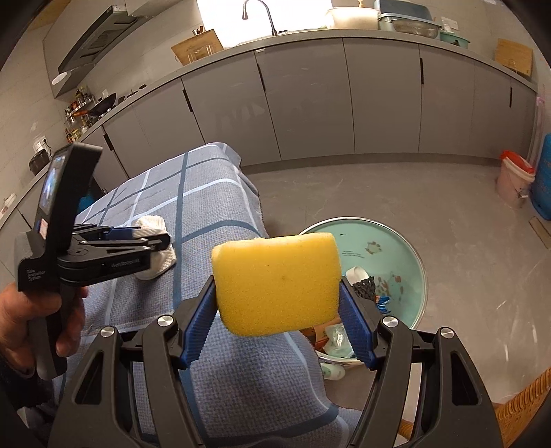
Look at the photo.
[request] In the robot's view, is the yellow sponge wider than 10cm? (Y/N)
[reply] N
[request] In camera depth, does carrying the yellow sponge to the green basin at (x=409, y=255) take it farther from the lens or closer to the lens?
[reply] farther
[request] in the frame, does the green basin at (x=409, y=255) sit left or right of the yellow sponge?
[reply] right
